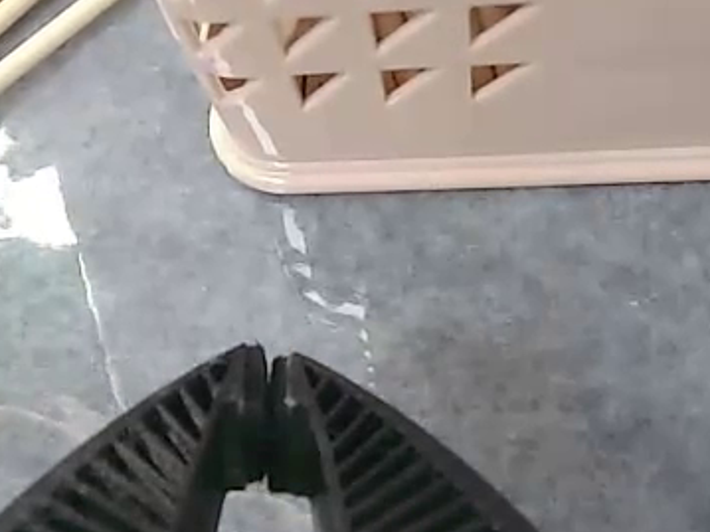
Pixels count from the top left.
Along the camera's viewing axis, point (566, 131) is 17 centimeters out.
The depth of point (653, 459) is 16 centimeters.
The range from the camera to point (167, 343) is 18 centimeters.
